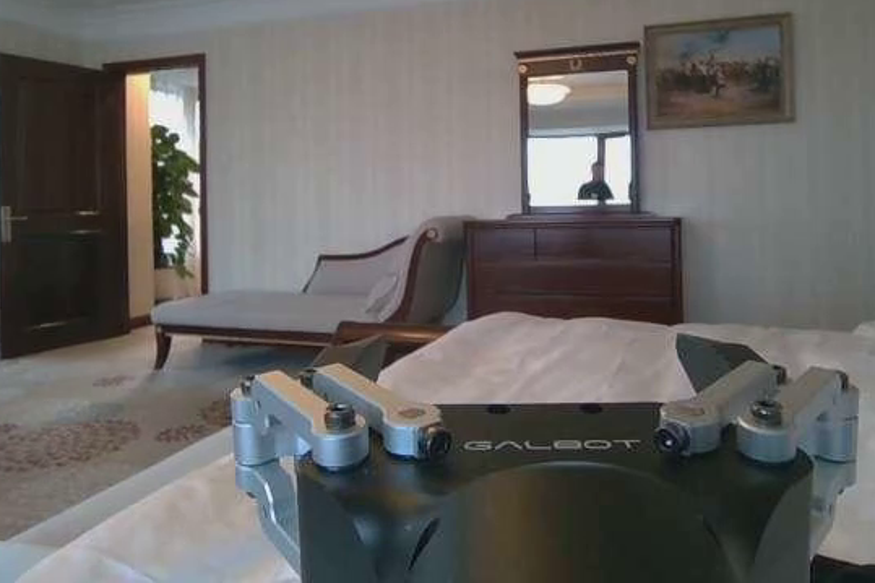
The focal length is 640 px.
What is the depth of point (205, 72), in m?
4.457
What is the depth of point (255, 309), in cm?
364.3
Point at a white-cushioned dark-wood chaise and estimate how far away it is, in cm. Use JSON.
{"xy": [403, 281], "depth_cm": 331.8}
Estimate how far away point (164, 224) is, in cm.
503.1
